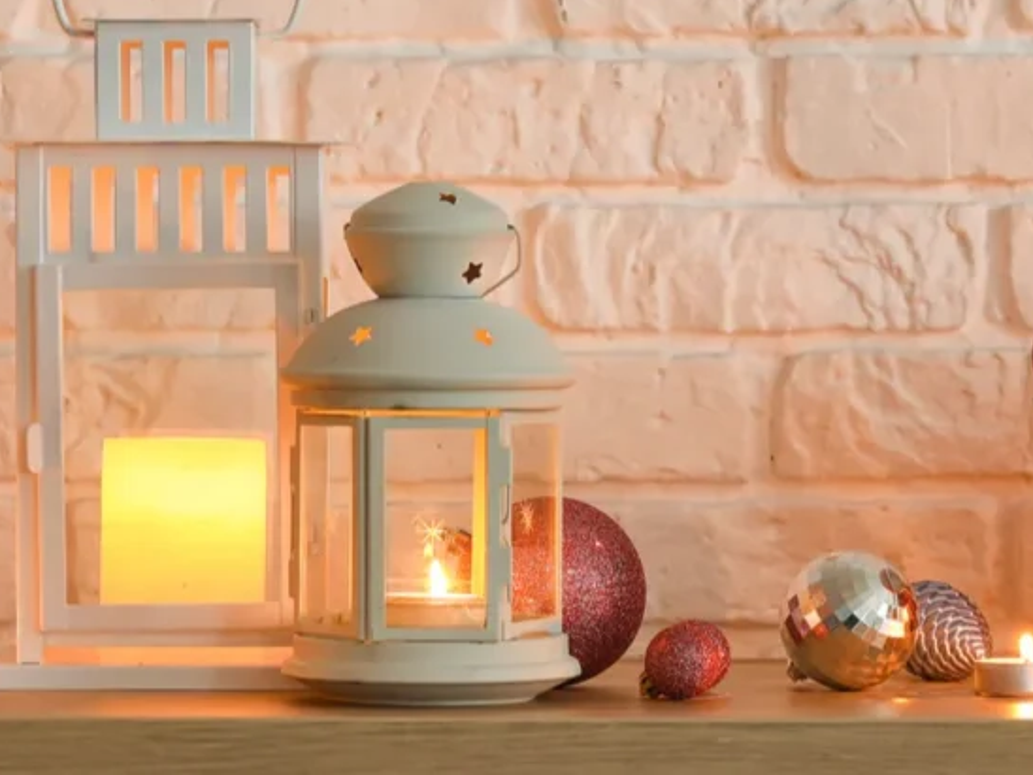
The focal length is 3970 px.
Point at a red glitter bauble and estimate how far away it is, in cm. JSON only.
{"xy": [581, 579], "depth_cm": 159.5}
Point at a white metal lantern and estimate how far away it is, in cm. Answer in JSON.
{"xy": [161, 362], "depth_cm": 159.6}
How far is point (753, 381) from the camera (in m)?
1.76
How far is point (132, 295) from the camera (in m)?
1.60
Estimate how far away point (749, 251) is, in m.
1.77
